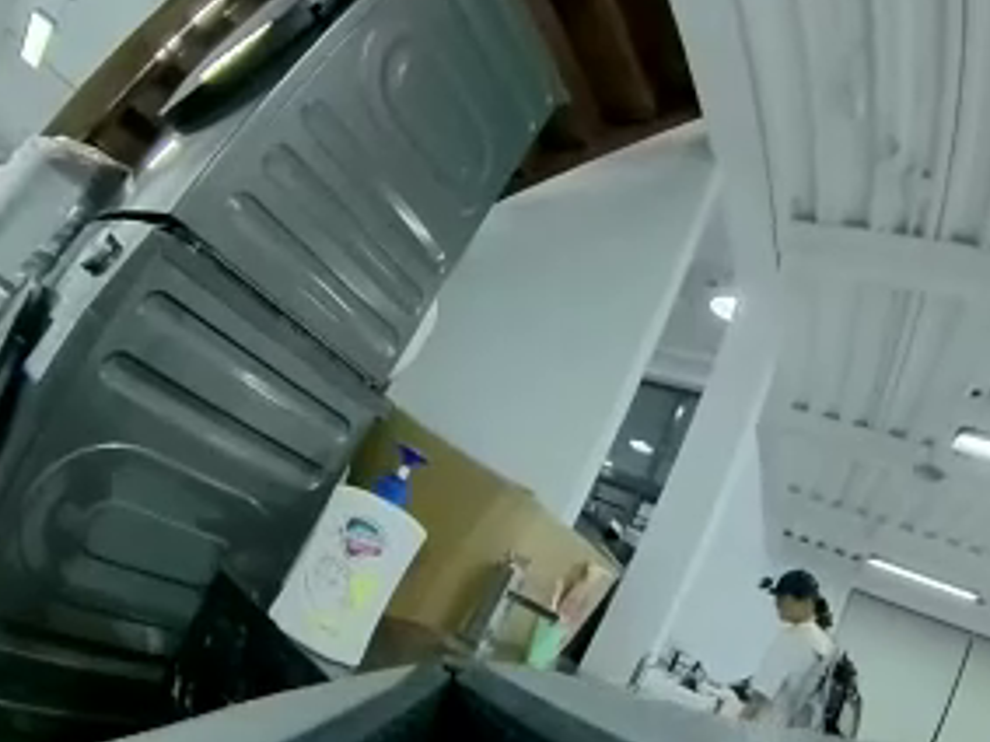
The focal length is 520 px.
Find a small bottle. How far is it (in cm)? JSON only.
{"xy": [365, 540], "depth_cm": 44.9}
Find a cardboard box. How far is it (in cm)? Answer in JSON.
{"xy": [474, 516], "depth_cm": 98.3}
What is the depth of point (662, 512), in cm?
220.0
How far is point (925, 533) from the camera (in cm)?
394.6
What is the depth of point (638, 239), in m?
1.861
